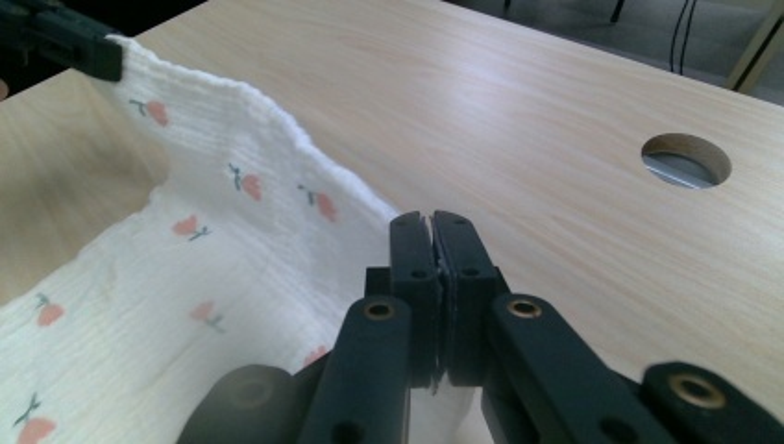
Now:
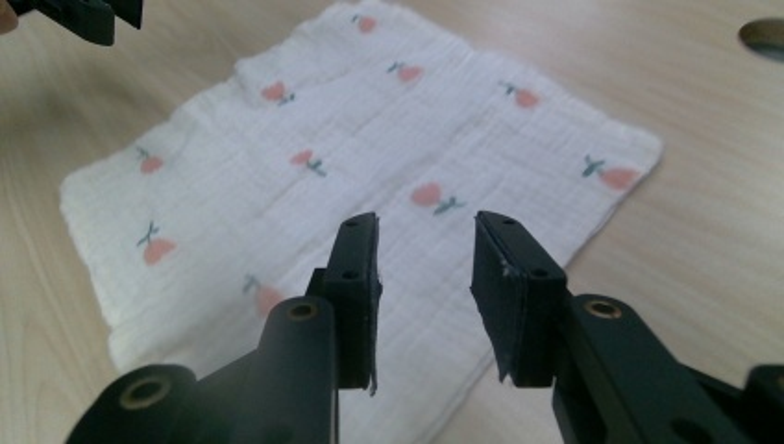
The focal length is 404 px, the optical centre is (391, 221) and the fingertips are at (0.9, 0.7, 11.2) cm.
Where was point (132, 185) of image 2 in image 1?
[25, 343]
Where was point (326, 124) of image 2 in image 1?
[233, 271]
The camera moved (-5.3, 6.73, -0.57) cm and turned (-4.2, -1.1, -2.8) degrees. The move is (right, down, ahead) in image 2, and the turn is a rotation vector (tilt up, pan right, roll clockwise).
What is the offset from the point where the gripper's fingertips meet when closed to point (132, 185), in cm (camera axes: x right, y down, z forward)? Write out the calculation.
Match in image 1: (25, 343)
Lens distortion: small
With the camera's turn undone = (25, 343) rotated by (4.2, 1.1, 2.8) degrees = (40, 293)
Parallax in y = 293 − 185 = 108 px
Pixels from centre = 293 − 221 = 72 px
Depth = (focal length × move down − pixels from centre × move ahead) / parallax = (404 × 6.73 − 72 × (-0.57)) / 108 = (2718.92 − (-41.04)) / 108 = 2759.96 / 108 = 25.6 cm
Right of the camera ≈ -16.6 cm
Down from the camera ≈ -2.3 cm
Offset = (right, down, depth) − fingertips = (-16.6, -2.3, 25.6) − (0.9, 0.7, 11.2) = (-17.5, -3.0, 14.4) cm
Between the fingers? no
